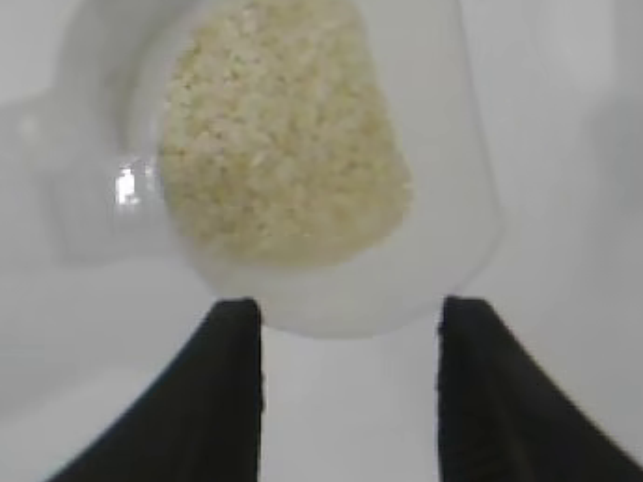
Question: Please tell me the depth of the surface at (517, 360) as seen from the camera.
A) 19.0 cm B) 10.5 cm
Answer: B

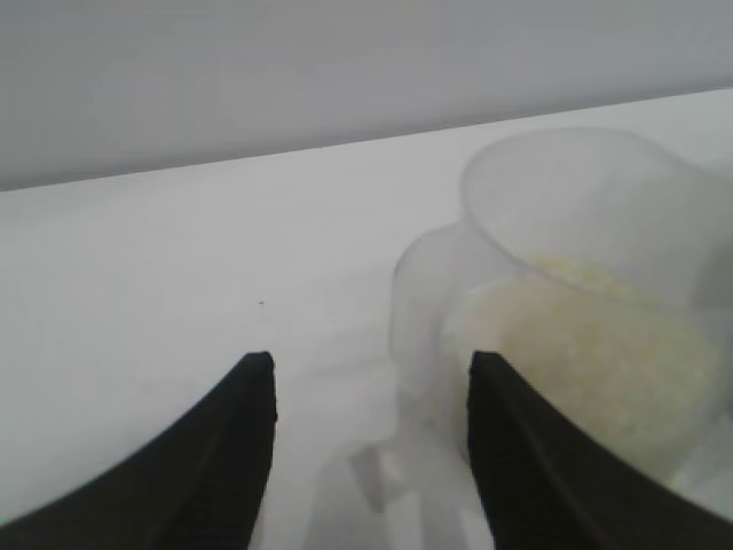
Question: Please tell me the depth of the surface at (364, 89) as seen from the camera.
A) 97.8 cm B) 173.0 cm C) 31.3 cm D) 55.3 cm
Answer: C

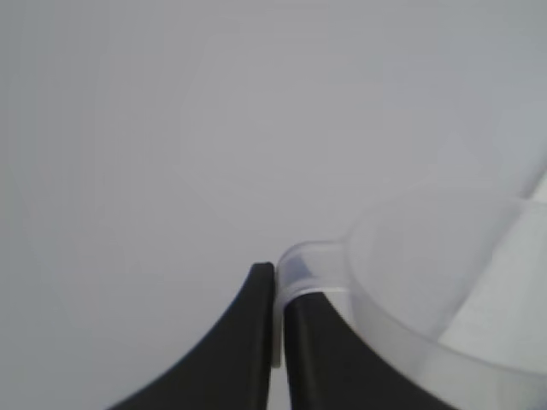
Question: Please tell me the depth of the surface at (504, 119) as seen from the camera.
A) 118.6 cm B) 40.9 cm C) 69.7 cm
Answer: B

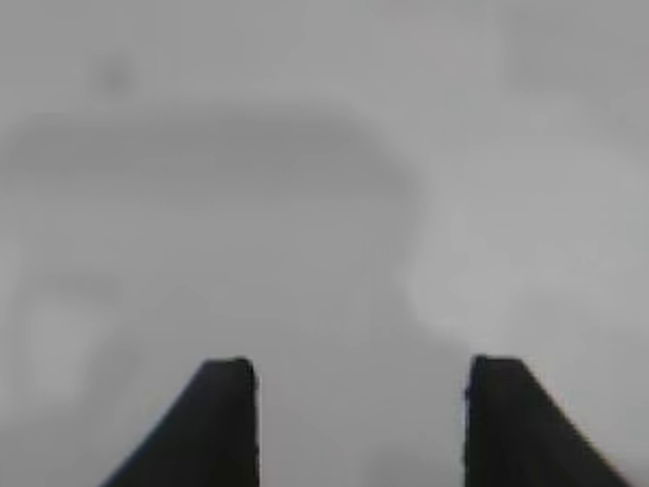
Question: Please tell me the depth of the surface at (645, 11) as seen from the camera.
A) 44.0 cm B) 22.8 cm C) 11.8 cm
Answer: B

